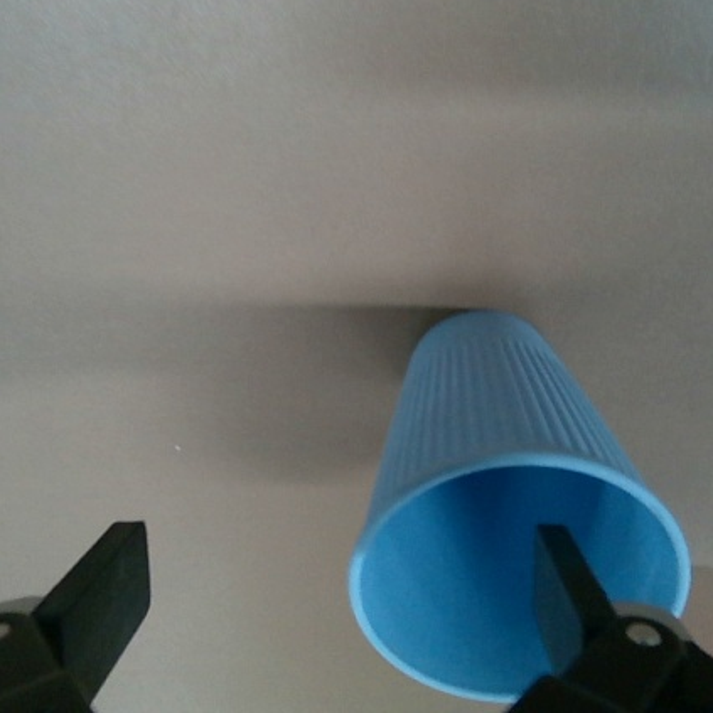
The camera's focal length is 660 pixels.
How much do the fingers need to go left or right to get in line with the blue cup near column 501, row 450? Around 0.036 m right.
